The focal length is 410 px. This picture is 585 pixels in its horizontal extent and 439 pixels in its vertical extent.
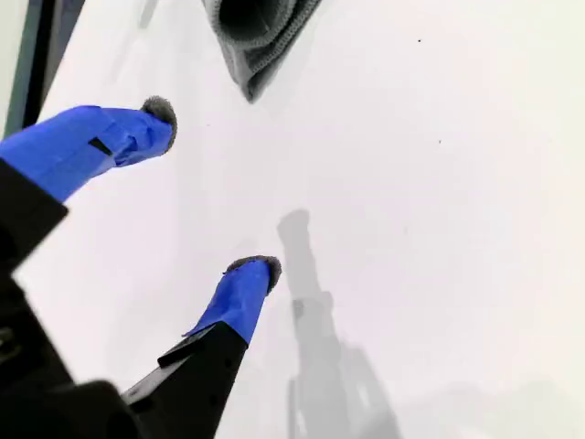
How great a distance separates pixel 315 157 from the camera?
162 millimetres

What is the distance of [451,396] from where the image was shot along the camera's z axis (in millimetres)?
119

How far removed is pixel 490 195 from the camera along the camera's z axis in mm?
117

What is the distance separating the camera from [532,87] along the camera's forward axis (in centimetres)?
11.1

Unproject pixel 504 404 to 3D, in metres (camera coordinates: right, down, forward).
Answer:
(0.055, 0.049, 0.110)

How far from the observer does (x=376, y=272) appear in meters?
0.14

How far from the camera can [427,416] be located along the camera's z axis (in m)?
0.12

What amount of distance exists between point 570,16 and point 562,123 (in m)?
0.03

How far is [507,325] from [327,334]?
0.195 feet

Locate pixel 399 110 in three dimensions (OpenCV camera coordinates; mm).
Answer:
(34, -36, 136)

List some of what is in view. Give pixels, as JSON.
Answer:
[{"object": "towel", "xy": [260, 37]}]

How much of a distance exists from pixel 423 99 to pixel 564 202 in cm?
5.0

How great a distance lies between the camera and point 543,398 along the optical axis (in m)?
0.10

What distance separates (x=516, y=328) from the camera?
4.37 inches

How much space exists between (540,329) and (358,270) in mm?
55
